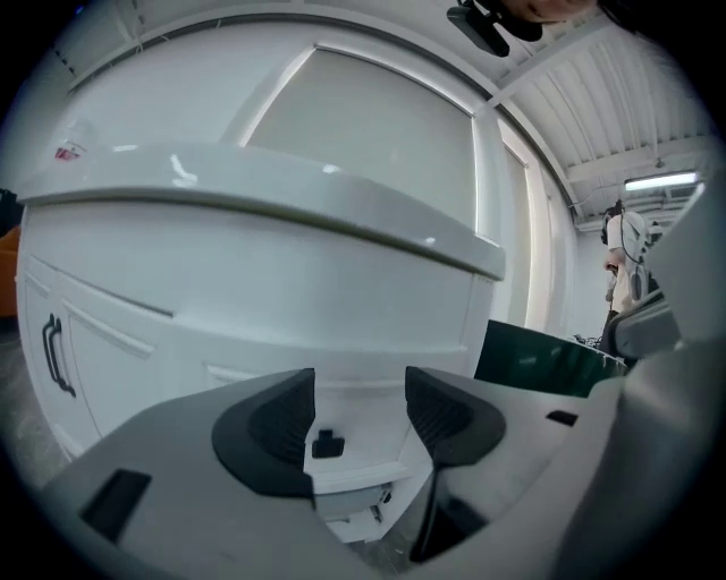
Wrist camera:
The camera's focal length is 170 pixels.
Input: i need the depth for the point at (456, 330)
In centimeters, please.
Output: 18.8 cm.
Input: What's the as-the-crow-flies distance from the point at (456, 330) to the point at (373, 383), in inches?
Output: 4.5 in.
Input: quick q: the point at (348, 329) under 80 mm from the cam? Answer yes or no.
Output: No.
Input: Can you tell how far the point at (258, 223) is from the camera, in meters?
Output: 0.119 m.
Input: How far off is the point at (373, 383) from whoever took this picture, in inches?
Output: 6.2 in.
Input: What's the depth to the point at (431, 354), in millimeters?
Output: 176 mm.
